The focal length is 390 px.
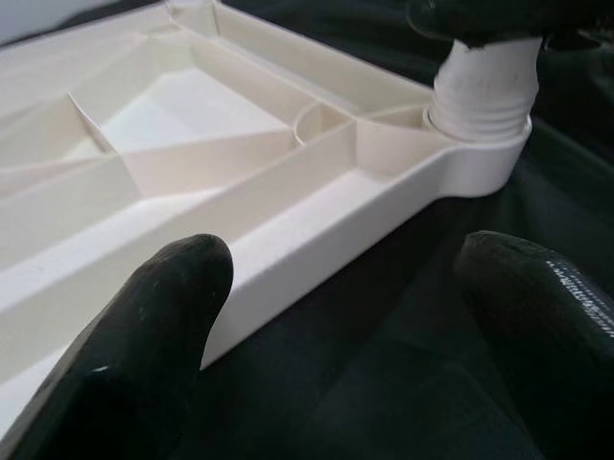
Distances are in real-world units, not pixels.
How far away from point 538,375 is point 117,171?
205 millimetres

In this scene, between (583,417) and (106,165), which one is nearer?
(583,417)

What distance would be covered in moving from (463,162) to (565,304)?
153mm

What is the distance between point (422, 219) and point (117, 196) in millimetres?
164

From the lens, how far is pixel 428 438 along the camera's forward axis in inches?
5.42

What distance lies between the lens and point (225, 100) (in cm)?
29.4

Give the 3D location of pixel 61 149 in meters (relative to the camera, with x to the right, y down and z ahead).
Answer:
(-0.160, -0.051, 0.249)

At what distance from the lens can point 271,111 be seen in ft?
0.898

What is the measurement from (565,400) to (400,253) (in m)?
0.130

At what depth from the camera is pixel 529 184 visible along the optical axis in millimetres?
227

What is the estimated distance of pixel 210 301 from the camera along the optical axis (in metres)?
0.086

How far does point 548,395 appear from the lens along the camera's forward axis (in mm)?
68

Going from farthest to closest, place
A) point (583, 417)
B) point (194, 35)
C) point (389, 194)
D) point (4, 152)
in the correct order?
point (194, 35), point (4, 152), point (389, 194), point (583, 417)

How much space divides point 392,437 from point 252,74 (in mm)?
242

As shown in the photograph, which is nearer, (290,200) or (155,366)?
(155,366)

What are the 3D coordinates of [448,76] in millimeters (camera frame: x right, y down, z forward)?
(66, -74, 190)

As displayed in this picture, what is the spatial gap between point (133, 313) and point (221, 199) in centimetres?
12.1

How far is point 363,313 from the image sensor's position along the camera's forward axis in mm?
173

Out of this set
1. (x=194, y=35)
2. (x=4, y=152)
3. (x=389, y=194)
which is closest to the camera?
(x=389, y=194)

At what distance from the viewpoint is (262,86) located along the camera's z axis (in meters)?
0.275

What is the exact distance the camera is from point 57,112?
245 mm

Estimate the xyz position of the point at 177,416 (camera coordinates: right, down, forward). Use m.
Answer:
(-0.024, 0.033, 0.069)

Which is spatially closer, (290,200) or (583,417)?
(583,417)
